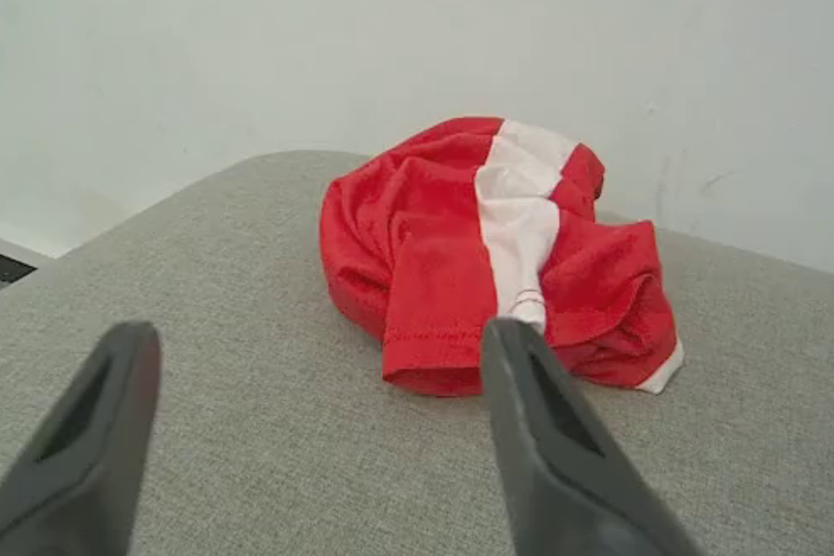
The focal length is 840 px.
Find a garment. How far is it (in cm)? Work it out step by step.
Pixel: (464, 240)
Opposite edges: (322, 259), (656, 253)
Span in the image = √((656 - 322)² + (259 - 253)²) = 334 px
Physical span ≈ 13.7 cm
Distance from the camera = focal length · physical span / span in the image = 840 · 13.7 / 334 = 34.5 cm
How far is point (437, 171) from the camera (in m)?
0.403
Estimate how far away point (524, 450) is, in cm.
8.2
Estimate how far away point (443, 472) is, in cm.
30.2
